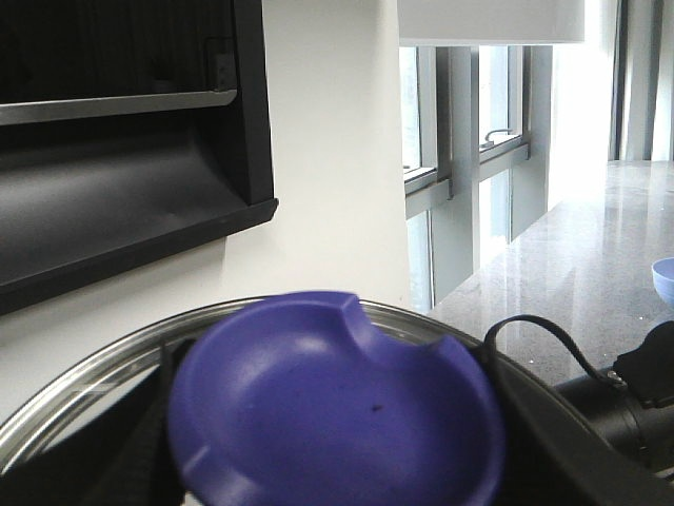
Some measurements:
[request] Point to the stone worktop, then give the depth in inches.
[reply] (x=569, y=274), 44.1 inches
[request] Order the blue lid knob at (x=337, y=405) and the point at (x=616, y=328) by distance to the camera: which is closest? Answer in a sentence.
[reply] I'd say the blue lid knob at (x=337, y=405).
[request] Which one is deeper in the image, the point at (x=95, y=385) or the point at (x=492, y=383)? Tell me briefly.
[reply] The point at (x=95, y=385), I'd say.
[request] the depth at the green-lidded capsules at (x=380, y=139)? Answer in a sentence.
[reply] I can't tell, because I don't see any green-lidded capsules.
